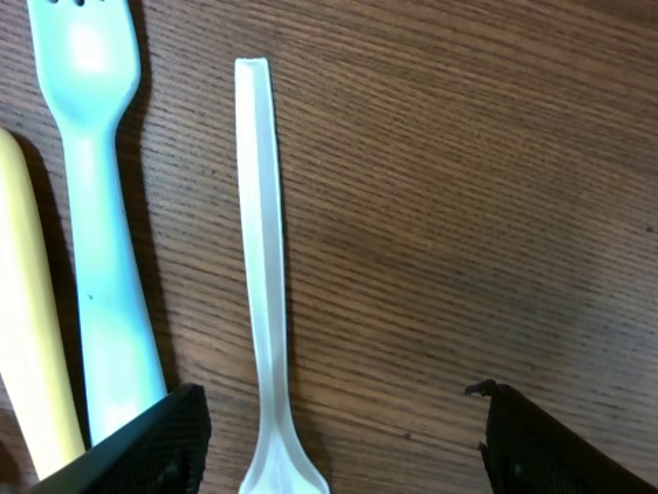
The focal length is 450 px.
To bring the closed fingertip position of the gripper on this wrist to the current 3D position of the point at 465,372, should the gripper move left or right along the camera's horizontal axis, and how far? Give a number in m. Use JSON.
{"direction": "right", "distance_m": 0.038}

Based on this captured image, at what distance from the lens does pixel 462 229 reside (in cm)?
13.1

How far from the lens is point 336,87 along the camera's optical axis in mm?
126

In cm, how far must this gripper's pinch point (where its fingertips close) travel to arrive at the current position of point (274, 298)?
4.2

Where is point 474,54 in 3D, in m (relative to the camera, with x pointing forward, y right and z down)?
(0.128, 0.043, -0.056)

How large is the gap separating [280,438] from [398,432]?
1.40 inches

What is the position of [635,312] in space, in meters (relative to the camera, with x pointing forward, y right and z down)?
(0.136, 0.098, 0.021)

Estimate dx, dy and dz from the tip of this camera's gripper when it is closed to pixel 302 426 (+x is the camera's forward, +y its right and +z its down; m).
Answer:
(0.037, -0.012, 0.019)

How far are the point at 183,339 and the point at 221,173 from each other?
0.158 ft

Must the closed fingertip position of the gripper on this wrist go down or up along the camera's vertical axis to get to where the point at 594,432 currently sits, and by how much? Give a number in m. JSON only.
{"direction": "down", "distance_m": 0.026}

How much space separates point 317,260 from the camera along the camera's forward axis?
0.13 m

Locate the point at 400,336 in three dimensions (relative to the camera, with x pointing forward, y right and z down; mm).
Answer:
(132, 22, 27)

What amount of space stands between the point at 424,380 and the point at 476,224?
50mm

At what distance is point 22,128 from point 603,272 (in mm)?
173

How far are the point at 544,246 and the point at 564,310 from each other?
0.070 feet

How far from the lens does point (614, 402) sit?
0.451 ft

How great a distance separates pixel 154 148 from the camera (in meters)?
0.12

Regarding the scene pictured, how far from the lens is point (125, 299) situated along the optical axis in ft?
0.39

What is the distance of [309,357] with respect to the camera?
0.13m

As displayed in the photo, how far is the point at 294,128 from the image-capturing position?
4.98 inches

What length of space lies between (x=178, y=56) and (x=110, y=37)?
17mm

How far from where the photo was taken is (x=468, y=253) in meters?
0.13
